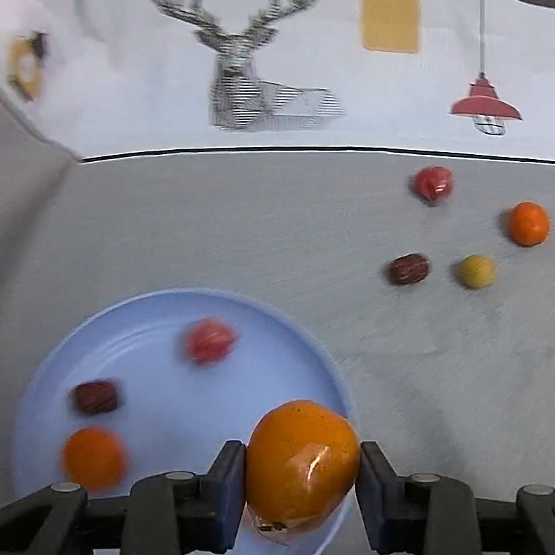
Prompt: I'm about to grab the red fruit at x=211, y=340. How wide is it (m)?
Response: 0.03 meters.

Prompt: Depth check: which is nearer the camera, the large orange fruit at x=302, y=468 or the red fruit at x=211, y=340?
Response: The large orange fruit.

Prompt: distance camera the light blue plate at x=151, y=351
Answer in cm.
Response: 33 centimeters.

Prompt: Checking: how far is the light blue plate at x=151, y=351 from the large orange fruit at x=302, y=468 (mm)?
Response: 220 millimeters.

